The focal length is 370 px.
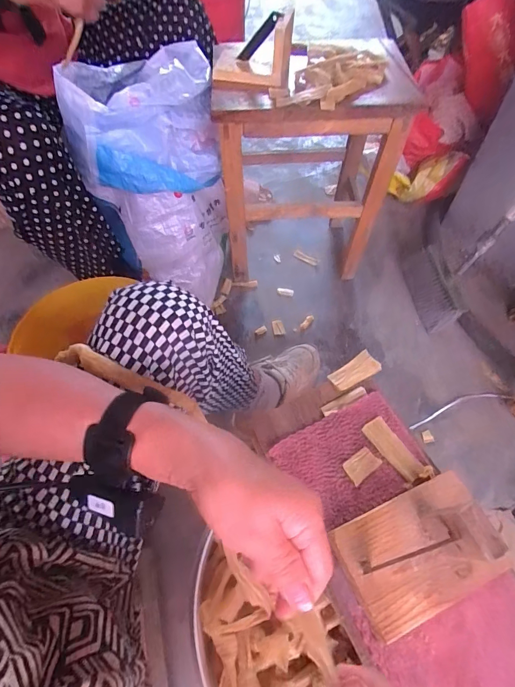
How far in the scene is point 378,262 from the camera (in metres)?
1.034

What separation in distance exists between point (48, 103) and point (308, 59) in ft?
1.687

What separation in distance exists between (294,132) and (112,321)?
1.545ft

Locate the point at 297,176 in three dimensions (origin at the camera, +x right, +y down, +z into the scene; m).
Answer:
(0.135, -0.566, 1.237)

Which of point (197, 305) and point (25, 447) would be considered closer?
point (25, 447)

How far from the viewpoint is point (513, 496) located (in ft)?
2.266

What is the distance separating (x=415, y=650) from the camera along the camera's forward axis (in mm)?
310

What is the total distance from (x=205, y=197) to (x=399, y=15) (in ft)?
4.111

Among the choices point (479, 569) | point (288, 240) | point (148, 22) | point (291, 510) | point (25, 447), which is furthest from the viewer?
point (288, 240)

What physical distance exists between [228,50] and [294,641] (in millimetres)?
837

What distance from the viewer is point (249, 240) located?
3.487ft

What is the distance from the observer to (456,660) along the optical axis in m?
0.305

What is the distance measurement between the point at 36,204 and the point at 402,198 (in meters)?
0.937

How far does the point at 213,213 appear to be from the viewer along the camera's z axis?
86.3 cm

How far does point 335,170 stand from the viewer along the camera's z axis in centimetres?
124.8

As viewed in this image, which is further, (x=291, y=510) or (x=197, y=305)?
(x=197, y=305)

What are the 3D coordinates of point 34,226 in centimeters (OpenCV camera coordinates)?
(-35.9, -18.8, 58.9)

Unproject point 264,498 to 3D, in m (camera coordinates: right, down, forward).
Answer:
(0.004, 0.094, 0.223)

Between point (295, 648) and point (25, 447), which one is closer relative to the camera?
point (25, 447)

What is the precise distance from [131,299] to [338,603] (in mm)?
342

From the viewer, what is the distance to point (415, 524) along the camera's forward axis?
0.341m

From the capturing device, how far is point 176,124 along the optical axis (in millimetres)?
657

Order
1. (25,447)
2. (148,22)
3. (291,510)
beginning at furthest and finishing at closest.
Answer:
(148,22) → (25,447) → (291,510)
